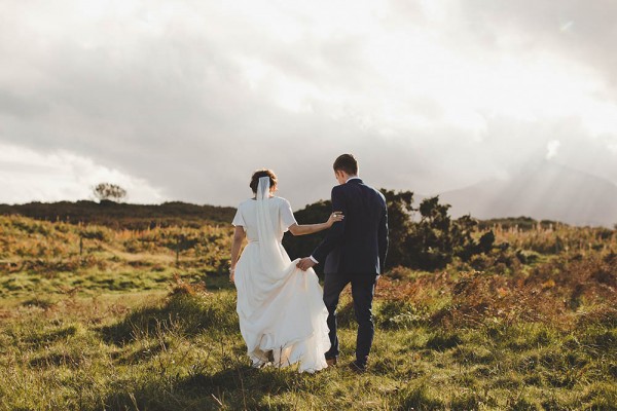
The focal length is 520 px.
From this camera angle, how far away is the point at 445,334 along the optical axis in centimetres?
802

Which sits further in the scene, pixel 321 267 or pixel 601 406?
pixel 321 267

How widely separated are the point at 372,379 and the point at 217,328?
3556 millimetres

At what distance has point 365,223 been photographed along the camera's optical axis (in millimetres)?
6223

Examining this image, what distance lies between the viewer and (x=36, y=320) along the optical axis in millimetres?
10172

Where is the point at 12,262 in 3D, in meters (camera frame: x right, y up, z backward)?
(-11.87, -2.29, -20.72)

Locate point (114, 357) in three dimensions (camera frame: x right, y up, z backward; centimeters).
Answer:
(-283, -221, -752)

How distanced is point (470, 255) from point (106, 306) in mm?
14617

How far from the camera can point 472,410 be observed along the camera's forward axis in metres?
4.95

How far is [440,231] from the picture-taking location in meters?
20.8

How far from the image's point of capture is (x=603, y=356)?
659 cm

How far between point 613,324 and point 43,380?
316 inches

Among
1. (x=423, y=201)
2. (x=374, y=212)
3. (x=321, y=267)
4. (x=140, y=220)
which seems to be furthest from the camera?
(x=140, y=220)

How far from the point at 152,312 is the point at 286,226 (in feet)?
15.3

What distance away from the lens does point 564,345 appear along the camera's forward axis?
24.0 feet

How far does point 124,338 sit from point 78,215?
138ft

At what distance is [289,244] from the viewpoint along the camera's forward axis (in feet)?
61.4

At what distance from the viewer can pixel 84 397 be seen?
5281mm

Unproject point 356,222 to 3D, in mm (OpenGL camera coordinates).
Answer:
(575, -204, -6199)

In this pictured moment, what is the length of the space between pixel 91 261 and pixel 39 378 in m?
16.4

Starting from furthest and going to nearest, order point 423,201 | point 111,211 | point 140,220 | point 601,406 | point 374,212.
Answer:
point 111,211, point 140,220, point 423,201, point 374,212, point 601,406

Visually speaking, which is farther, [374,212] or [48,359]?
[48,359]
